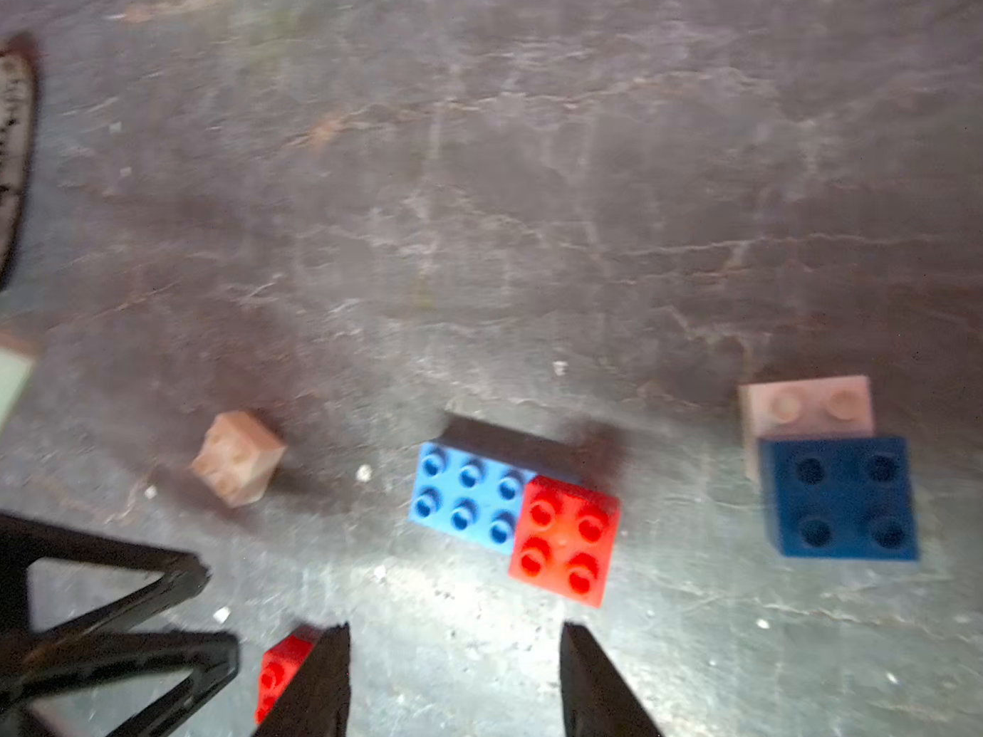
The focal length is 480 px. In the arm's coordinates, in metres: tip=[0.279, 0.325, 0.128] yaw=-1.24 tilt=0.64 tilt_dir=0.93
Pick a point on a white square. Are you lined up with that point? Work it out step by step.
White square: pixel (804, 406)
Spot straight below the gripper: (533, 558)
Error right in the picture: about 0.083 m
Error up in the picture: about 0.048 m
Picture right, in the arm's axes = (cos(yaw), sin(yaw)) = (cos(-1.24), sin(-1.24)) = (0.325, -0.946)
Picture up, in the arm's axes = (-sin(yaw), cos(yaw)) = (0.946, 0.325)
Move = error right * picture right + error up * picture up = 0.083 * (0.325, -0.946) + 0.048 * (0.946, 0.325) = (0.072, -0.063) m
Goal = tip + move = (0.279, 0.325) + (0.072, -0.063) = (0.351, 0.262) m
Distance to move = sqrt(0.072^2 + (-0.063)^2) = 0.096 m
Lined up (within 0.02 m)? 0.096 >= 0.02, so no
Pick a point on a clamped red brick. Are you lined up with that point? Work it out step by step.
Clamped red brick: pixel (566, 525)
Spot straight below the gripper: (533, 558)
Error right in the picture: about 0.011 m
Error up in the picture: about 0.010 m
Picture right, in the arm's axes = (cos(yaw), sin(yaw)) = (cos(-1.24), sin(-1.24)) = (0.325, -0.946)
Picture up, in the arm's axes = (-sin(yaw), cos(yaw)) = (0.946, 0.325)
Move = error right * picture right + error up * picture up = 0.011 * (0.325, -0.946) + 0.010 * (0.946, 0.325) = (0.013, -0.007) m
Goal = tip + move = (0.279, 0.325) + (0.013, -0.007) = (0.292, 0.318) m
Distance to move = sqrt(0.013^2 + (-0.007)^2) = 0.015 m
Lined up (within 0.02 m)? 0.015 < 0.02, so yes
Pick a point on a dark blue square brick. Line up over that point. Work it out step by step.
Dark blue square brick: pixel (837, 484)
Spot straight below the gripper: (533, 558)
Error right in the picture: about 0.086 m
Error up in the picture: about 0.028 m
Picture right, in the arm's axes = (cos(yaw), sin(yaw)) = (cos(-1.24), sin(-1.24)) = (0.325, -0.946)
Picture up, in the arm's axes = (-sin(yaw), cos(yaw)) = (0.946, 0.325)
Move = error right * picture right + error up * picture up = 0.086 * (0.325, -0.946) + 0.028 * (0.946, 0.325) = (0.054, -0.072) m
Goal = tip + move = (0.279, 0.325) + (0.054, -0.072) = (0.333, 0.253) m
Distance to move = sqrt(0.054^2 + (-0.072)^2) = 0.090 m
Lined up before moving (within 0.02 m)? 0.090 >= 0.02, so no
